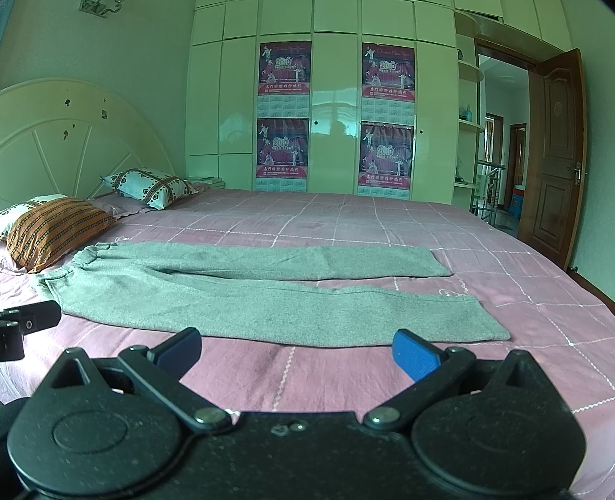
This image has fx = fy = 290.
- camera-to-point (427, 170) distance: 7 feet
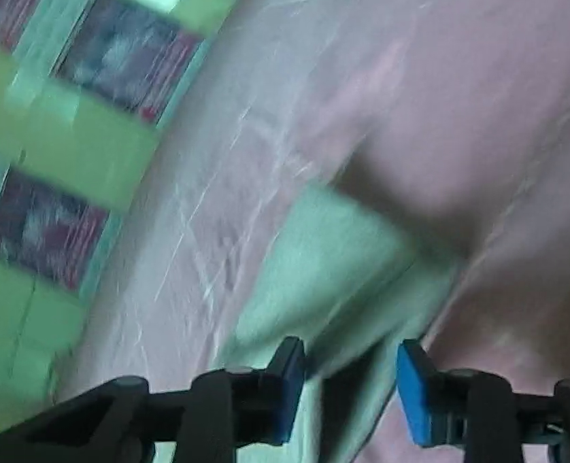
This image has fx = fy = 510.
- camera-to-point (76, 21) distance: 6 feet
